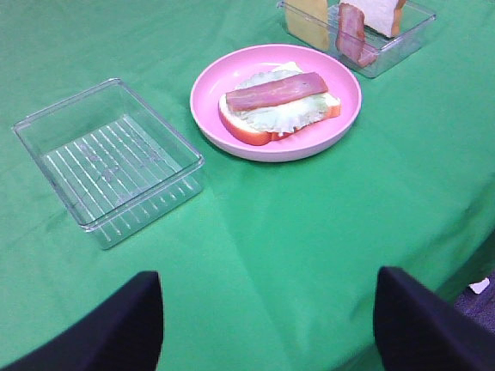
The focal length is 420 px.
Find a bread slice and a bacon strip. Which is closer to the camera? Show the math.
Bread slice: pixel (383, 15), depth ≈ 63.3 cm
Bacon strip: pixel (278, 92), depth ≈ 52.3 cm
Comparison: 52.3 < 63.3
Closer to the camera: bacon strip
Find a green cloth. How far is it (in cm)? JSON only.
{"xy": [269, 259], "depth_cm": 40.7}
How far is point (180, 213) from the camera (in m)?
0.446
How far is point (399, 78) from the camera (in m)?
0.583
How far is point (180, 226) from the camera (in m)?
0.436
